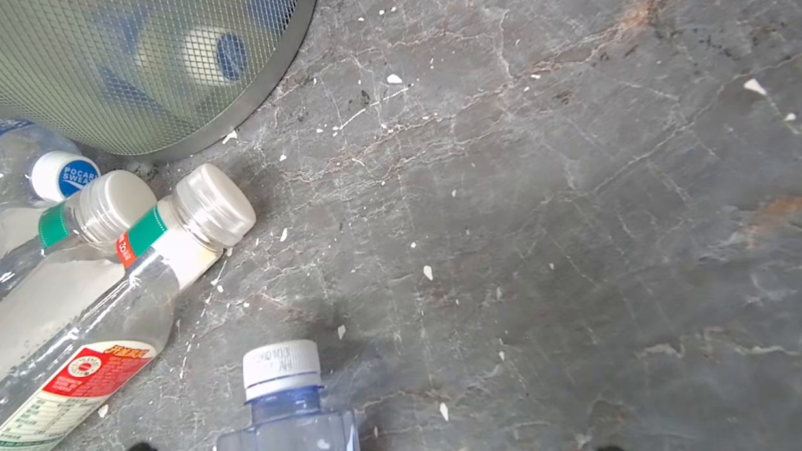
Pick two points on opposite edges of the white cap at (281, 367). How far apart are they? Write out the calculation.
True size ≈ 3.1 cm
Edge pixels: (243, 376), (319, 359)
Size in pixels = √((319 − 243)² + (376 − 359)²) = 78 px
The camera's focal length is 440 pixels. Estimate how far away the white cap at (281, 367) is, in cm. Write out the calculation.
Distance = focal length × true size / size in pixels = 440 × 3.1 / 78 = 17.5 cm
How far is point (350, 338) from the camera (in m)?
0.21
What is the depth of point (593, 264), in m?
0.18
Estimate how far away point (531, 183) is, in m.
0.20
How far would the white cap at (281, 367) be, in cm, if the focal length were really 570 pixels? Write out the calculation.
Distance = focal length × true size / size in pixels = 570 × 3.1 / 78 = 22.7 cm
